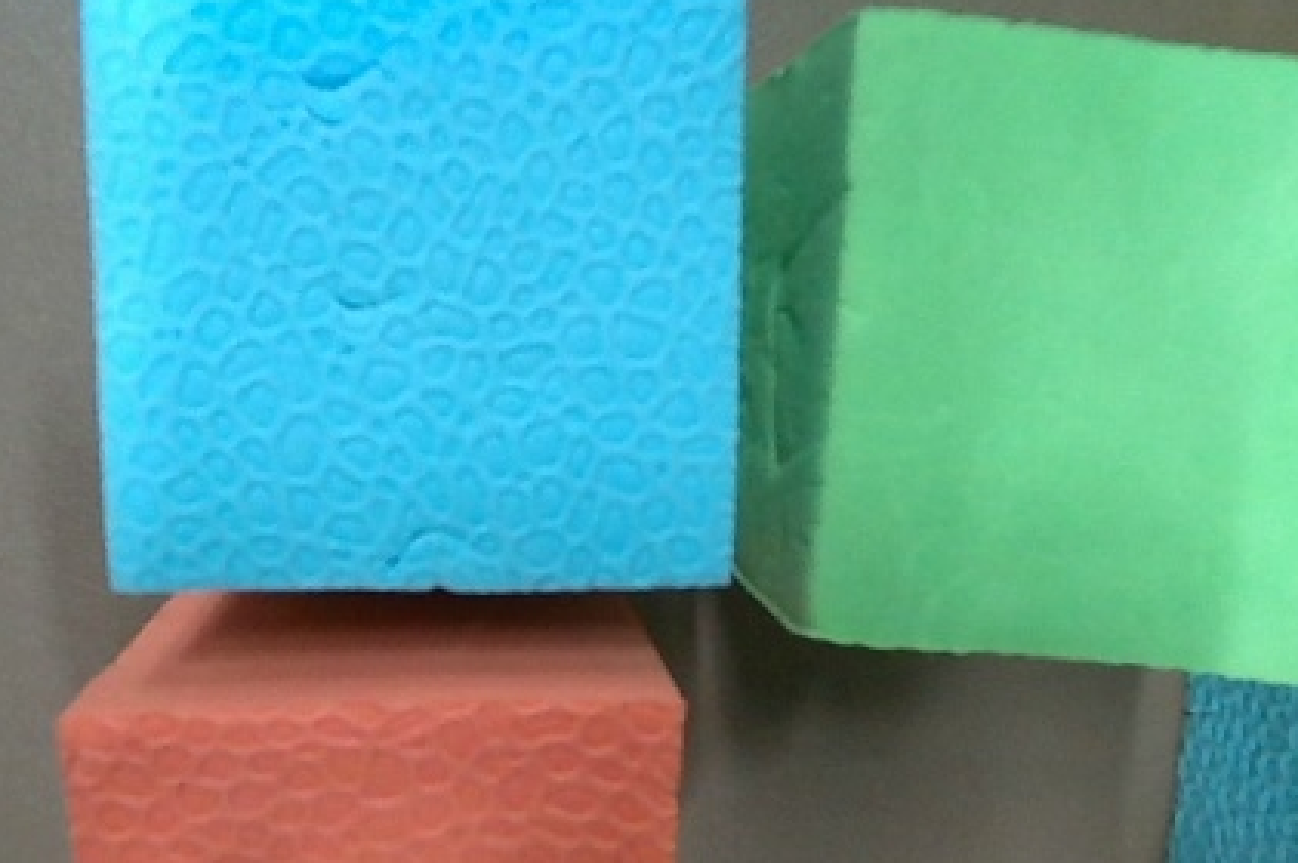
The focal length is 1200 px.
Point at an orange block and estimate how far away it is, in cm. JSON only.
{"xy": [374, 824], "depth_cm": 11.1}
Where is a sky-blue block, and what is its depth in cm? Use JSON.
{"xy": [417, 186], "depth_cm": 10.8}
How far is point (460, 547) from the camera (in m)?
0.113
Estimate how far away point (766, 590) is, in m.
0.128
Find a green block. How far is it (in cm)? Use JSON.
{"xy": [1096, 315], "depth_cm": 11.2}
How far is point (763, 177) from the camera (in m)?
0.129
